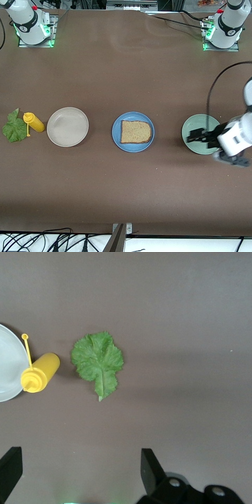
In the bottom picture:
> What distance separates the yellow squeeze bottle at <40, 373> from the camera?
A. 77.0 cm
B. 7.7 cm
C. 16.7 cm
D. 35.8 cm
D
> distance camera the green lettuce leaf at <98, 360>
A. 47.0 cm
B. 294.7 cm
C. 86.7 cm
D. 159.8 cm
A
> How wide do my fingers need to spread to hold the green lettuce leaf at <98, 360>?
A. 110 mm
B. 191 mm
A
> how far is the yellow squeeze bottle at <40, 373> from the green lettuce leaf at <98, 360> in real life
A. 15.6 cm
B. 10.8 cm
A
